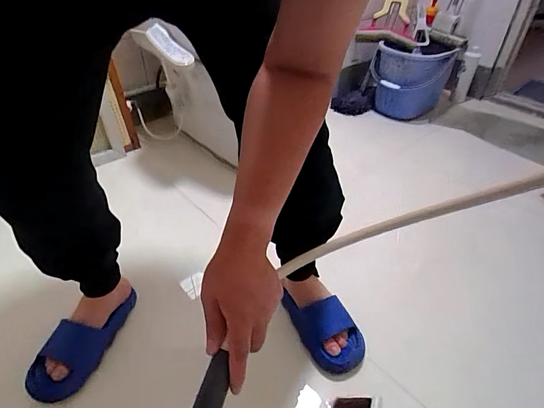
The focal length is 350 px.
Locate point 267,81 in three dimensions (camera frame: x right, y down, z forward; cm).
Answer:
(-0.5, -14.3, 41.3)

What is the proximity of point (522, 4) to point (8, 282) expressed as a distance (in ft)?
7.84

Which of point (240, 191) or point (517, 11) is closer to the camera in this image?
point (240, 191)

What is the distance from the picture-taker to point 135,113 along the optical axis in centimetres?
148.0

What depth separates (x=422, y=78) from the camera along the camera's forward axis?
1625 millimetres

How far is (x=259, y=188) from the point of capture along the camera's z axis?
0.41 meters

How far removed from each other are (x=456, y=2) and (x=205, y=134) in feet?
4.50

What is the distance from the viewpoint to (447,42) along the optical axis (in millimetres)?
1675

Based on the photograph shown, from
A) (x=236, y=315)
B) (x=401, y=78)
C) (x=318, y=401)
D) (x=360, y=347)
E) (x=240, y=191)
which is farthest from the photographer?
(x=401, y=78)

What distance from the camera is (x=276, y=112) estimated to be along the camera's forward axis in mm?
406

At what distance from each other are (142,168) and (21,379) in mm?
804

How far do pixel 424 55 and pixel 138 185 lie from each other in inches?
56.62

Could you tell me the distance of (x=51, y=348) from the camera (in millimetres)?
737

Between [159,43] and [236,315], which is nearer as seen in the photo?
[236,315]

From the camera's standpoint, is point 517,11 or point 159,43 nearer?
point 159,43

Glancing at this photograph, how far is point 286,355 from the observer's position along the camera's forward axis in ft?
2.54

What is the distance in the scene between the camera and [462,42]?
1638mm

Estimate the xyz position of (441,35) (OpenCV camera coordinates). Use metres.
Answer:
(0.816, -0.812, 1.716)

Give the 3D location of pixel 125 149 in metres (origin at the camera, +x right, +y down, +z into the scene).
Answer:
(-0.601, -0.223, 1.430)

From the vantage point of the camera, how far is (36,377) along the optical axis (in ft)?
2.31

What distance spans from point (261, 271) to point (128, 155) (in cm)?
121.9

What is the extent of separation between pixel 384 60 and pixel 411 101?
0.850 ft

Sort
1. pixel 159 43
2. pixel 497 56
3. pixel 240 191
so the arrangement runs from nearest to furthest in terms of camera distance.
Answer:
pixel 240 191
pixel 159 43
pixel 497 56
